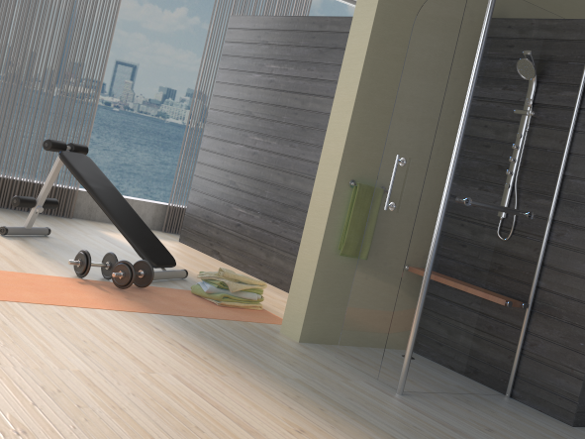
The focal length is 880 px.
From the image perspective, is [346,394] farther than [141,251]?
No

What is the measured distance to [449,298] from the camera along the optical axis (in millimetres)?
4470

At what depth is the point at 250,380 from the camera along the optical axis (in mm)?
4047

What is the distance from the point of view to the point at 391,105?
5112mm

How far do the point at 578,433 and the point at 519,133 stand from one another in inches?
60.9

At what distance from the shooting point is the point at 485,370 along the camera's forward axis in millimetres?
4728

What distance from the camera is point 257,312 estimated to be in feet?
18.5

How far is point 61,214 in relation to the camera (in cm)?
797

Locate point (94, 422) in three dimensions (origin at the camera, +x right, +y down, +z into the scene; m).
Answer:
(-0.68, 0.69, 3.06)

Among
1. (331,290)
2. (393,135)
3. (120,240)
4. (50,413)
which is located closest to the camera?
(50,413)

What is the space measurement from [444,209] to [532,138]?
2.25 ft

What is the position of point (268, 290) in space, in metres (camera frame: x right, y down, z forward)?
(-0.18, 0.53, 6.60)

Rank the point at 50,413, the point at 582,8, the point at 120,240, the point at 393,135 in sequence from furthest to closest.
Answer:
the point at 120,240, the point at 582,8, the point at 393,135, the point at 50,413

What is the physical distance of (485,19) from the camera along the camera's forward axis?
4259mm

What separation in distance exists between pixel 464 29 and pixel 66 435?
273 cm

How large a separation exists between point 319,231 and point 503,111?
50.1 inches

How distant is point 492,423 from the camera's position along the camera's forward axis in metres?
4.26

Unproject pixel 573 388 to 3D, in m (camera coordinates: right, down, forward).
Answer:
(1.46, 0.88, 4.58)

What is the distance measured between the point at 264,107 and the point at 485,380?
339 centimetres

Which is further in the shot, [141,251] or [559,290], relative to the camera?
[141,251]

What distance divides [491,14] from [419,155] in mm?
791

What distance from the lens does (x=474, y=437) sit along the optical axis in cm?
395

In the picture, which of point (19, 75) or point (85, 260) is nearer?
point (85, 260)
